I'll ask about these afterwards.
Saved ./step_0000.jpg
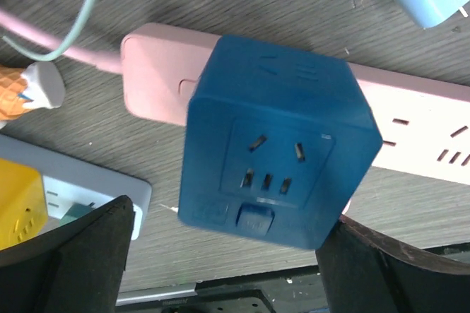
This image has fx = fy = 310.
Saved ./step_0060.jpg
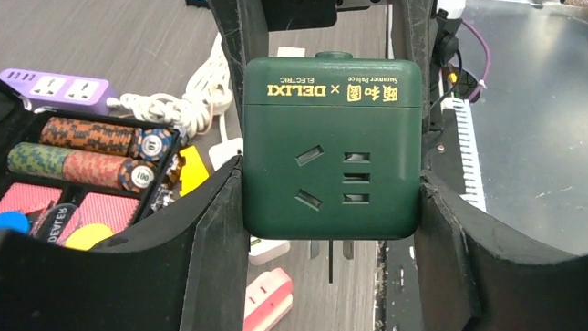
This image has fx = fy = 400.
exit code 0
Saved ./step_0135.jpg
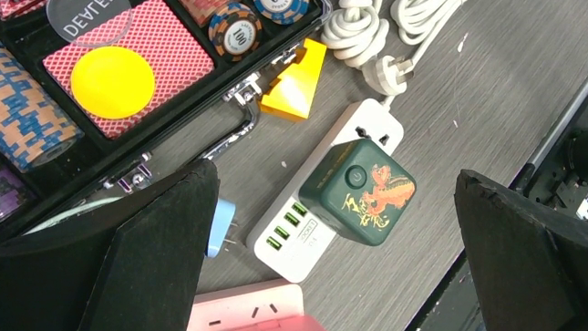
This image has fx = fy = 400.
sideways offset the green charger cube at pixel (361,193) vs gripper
1.4 centimeters right
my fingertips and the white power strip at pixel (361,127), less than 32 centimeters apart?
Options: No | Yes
Yes
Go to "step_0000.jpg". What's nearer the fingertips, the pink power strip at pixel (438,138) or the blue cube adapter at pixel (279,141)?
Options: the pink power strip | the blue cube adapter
the blue cube adapter
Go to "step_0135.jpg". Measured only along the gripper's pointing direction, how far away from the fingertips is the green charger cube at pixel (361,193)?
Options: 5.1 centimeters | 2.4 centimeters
5.1 centimeters
